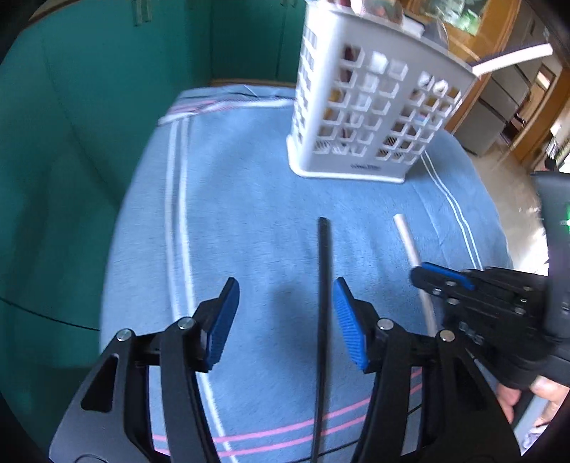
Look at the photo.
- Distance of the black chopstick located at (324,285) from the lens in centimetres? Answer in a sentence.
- The camera sees the black chopstick located at (324,285) at a depth of 16.3 centimeters.
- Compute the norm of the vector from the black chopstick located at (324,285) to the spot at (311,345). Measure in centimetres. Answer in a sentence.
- The black chopstick located at (324,285) and the spot at (311,345) sit about 4.8 centimeters from each other.
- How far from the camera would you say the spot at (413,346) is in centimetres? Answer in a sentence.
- Along the camera's viewing axis, the spot at (413,346) is 6.5 centimeters out.
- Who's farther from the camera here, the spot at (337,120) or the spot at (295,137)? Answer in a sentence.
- Measured from the camera, the farther of the spot at (337,120) and the spot at (295,137) is the spot at (295,137).
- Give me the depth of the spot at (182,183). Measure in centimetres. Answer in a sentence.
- From the viewpoint of this photo, the spot at (182,183) is 18.8 centimeters away.
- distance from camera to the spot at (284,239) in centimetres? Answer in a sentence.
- The distance between the lens and the spot at (284,239) is 17.7 centimeters.
